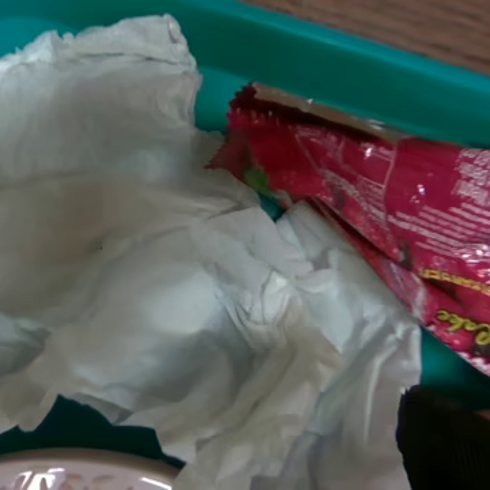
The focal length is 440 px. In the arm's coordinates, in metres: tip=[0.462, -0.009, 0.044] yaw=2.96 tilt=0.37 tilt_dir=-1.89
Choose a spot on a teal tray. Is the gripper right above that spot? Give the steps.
Teal tray: at (253, 45)
Spot straight below the gripper: (182, 365)
Error right in the image ≈ 0.020 m
Error up in the image ≈ 0.087 m
Image right, in the arm's axes = (cos(yaw), sin(yaw)) = (cos(2.96), sin(2.96)) = (-0.984, 0.181)
Image up, in the arm's axes = (-sin(yaw), cos(yaw)) = (-0.181, -0.984)
Move = error right * image right + error up * image up = 0.020 * (-0.984, 0.181) + 0.087 * (-0.181, -0.984) = (-0.035, -0.082) m
Target = tip + move = (0.462, -0.009) + (-0.035, -0.082) = (0.427, -0.091) m
Distance to move = sqrt((-0.035)^2 + (-0.082)^2) = 0.089 m
Lined up (within 0.02 m)? 0.089 >= 0.02, so no
